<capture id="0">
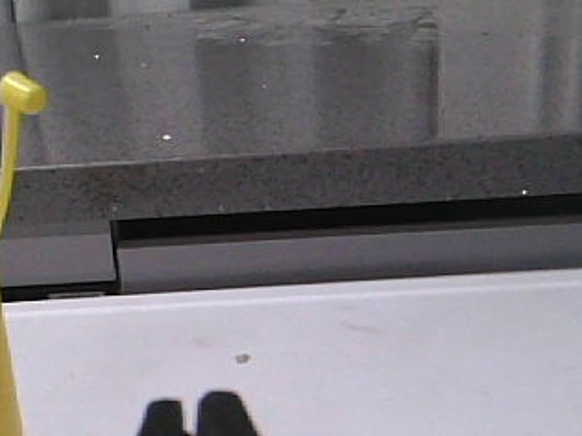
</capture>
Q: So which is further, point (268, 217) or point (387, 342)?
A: point (268, 217)
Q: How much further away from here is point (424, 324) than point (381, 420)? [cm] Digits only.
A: 9.2
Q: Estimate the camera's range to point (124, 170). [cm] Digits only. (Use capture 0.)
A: 57.2
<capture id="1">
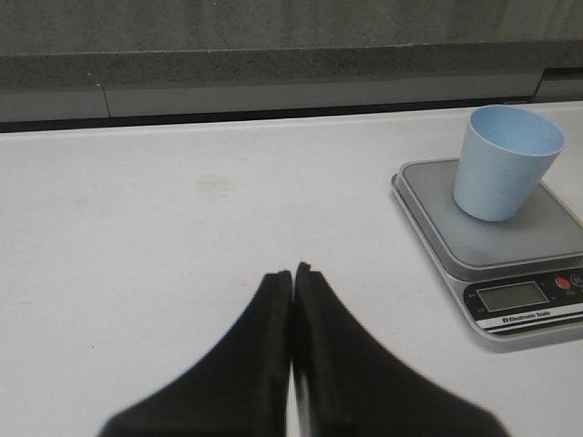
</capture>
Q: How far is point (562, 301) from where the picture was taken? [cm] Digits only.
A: 36.4
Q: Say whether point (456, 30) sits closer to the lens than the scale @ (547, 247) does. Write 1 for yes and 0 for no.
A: 0
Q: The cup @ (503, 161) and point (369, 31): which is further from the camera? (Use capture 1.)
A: point (369, 31)
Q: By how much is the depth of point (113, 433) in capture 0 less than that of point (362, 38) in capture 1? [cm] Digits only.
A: 9.4
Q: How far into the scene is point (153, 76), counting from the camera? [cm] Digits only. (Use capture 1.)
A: 52.4
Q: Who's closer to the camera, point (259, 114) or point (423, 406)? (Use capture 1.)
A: point (423, 406)
